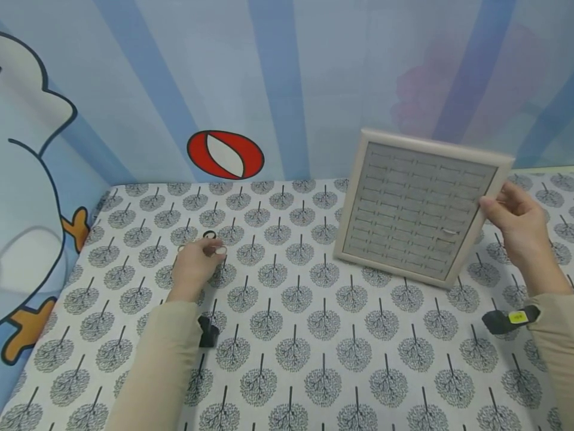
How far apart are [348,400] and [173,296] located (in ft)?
0.910

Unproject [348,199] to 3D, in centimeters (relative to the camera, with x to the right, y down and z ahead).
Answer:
(9.4, -2.7, 46.3)

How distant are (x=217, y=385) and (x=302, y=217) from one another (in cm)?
32.5

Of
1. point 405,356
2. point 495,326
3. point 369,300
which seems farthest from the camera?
point 369,300

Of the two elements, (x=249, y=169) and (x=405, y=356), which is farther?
(x=249, y=169)

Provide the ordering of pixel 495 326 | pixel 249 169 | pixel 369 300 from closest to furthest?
pixel 495 326 → pixel 369 300 → pixel 249 169

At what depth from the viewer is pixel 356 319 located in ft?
1.523

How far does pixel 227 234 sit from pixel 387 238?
29.3 cm

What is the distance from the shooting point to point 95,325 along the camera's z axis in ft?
1.675

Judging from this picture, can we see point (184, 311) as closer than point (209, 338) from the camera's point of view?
Yes

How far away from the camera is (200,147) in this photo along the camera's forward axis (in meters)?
0.592

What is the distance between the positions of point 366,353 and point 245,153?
42.7 centimetres

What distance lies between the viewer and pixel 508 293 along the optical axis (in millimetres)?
458

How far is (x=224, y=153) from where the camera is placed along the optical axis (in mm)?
598

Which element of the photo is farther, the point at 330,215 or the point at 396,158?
the point at 330,215

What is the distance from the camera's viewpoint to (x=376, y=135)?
40.4 centimetres

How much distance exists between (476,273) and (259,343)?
368 millimetres

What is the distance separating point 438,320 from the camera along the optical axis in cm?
44.6

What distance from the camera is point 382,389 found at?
402 millimetres

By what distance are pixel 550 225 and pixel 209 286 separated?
624 mm

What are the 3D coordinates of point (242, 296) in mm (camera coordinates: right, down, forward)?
(-70, 144, 510)

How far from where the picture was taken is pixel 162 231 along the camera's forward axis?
61.1 cm

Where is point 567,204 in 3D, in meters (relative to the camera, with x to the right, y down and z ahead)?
(0.540, -0.023, 0.541)
